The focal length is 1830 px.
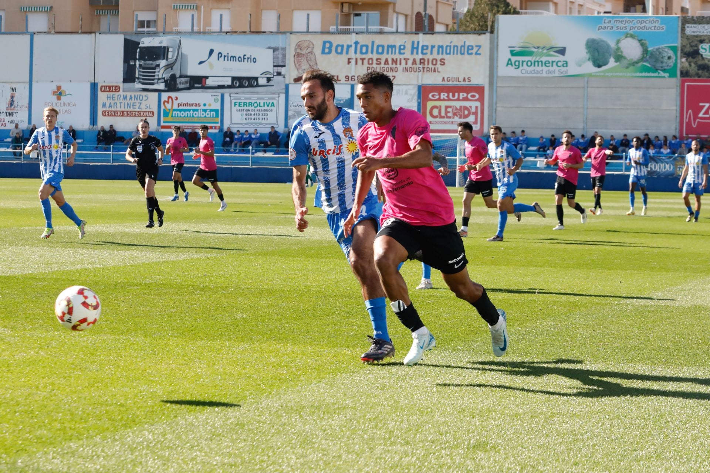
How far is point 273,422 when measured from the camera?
30.8 feet

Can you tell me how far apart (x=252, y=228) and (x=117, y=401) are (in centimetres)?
2638

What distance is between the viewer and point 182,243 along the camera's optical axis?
2969 centimetres

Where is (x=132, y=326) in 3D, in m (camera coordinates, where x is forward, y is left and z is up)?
(14.91, 1.81, -0.73)

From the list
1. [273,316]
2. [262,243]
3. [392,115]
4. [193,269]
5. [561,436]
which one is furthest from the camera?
[262,243]

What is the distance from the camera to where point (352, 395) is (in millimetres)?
10656

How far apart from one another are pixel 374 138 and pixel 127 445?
4773 mm

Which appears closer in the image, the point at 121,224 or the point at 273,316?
the point at 273,316

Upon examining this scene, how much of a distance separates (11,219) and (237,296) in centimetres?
2027

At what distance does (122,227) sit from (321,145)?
21264 mm

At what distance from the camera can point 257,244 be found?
1180 inches

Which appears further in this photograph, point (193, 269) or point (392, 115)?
point (193, 269)

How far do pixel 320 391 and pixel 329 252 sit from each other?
1730 cm

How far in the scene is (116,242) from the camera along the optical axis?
29484mm

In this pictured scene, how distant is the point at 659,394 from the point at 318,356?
2784 millimetres

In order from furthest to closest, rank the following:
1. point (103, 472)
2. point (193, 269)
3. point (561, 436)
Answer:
point (193, 269)
point (561, 436)
point (103, 472)

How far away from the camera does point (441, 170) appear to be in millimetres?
14430

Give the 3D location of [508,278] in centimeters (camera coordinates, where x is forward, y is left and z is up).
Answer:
(2278, -192, -52)

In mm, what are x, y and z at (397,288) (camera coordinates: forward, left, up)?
(12289, -285, -349)

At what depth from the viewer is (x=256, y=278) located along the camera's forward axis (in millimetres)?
21453

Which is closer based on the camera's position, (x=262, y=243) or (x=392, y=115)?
(x=392, y=115)

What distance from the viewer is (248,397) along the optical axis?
34.1 ft

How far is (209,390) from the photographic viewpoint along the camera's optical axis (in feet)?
35.1
